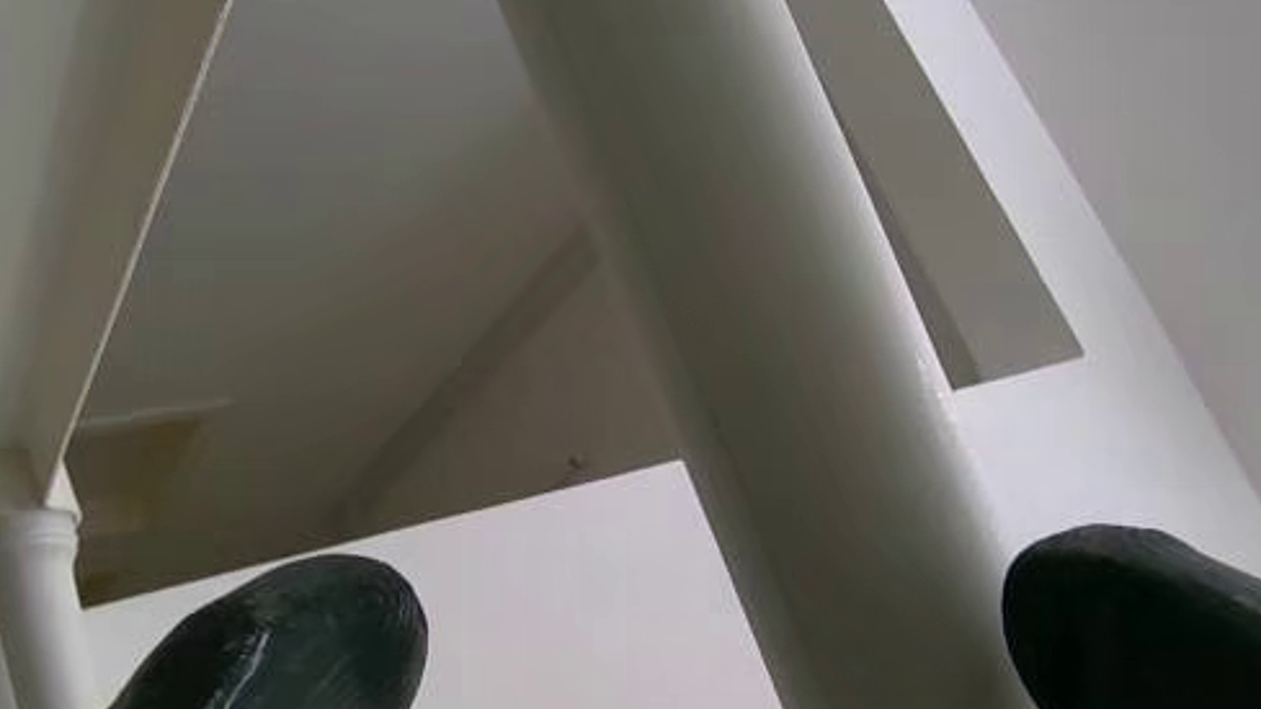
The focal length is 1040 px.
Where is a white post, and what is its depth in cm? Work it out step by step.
Location: (743, 238)
Edge pixels: (721, 538), (955, 441)
Size in pixels = sqrt((955 - 721)^2 + (538 - 441)^2) = 253 px
True size ≈ 2.4 cm
Distance from the camera = focal length * true size / size in pixels = 1040 * 2.4 / 253 = 9.9 cm
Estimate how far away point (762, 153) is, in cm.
9.7
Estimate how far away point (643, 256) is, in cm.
10.0
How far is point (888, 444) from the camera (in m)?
0.096
